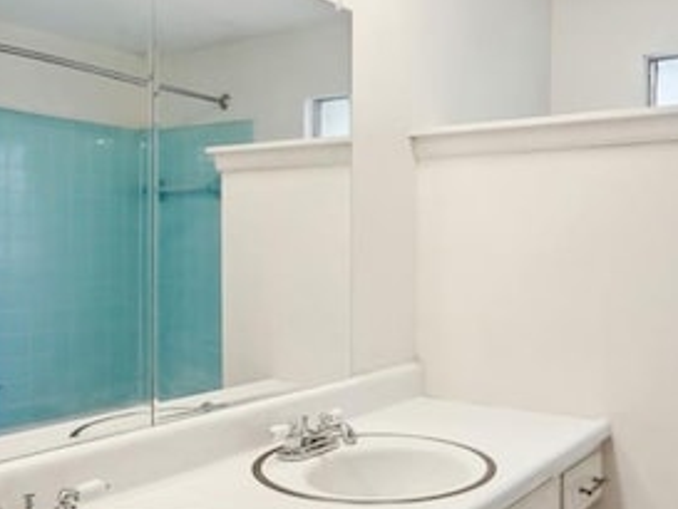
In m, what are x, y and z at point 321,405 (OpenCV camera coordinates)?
(-0.03, 0.36, 1.76)

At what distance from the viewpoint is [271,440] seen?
161 centimetres

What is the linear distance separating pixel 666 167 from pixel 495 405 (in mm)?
756

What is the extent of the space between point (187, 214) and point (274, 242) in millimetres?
276

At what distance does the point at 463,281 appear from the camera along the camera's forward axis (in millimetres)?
2025

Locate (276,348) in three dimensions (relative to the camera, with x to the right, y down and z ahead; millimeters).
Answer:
(-139, 223, 1760)

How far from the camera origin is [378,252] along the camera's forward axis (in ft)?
6.50

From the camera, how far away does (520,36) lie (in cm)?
268

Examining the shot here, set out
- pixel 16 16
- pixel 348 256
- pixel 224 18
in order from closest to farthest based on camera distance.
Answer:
pixel 16 16 < pixel 224 18 < pixel 348 256

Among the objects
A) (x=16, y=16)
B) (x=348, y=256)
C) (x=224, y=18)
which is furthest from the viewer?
(x=348, y=256)

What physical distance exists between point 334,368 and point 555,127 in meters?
0.82

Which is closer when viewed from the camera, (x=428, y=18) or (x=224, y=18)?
(x=224, y=18)

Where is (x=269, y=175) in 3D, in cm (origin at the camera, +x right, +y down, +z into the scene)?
(-16, -19, 178)

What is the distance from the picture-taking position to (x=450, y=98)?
2.26m

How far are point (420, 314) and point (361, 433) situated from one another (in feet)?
1.62

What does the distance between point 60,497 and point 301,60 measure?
1105mm

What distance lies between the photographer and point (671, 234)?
1663 millimetres

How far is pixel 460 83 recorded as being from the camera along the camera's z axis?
2305 millimetres

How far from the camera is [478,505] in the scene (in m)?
1.24

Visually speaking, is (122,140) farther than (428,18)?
No

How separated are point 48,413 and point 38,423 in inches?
0.9

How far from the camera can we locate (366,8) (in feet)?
6.36

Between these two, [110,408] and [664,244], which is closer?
[110,408]
